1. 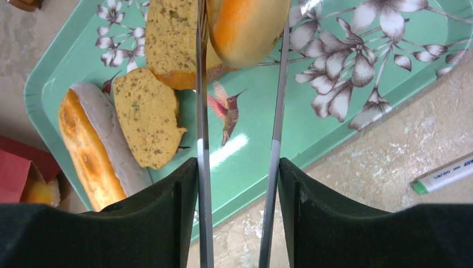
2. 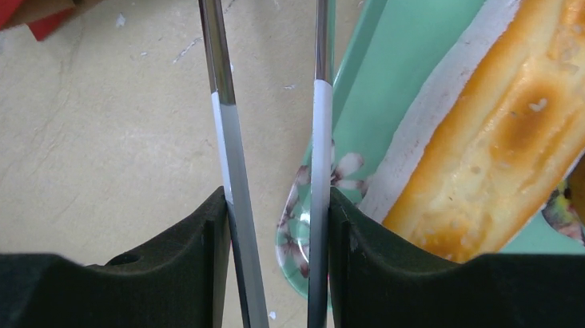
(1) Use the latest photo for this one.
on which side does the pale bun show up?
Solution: Right
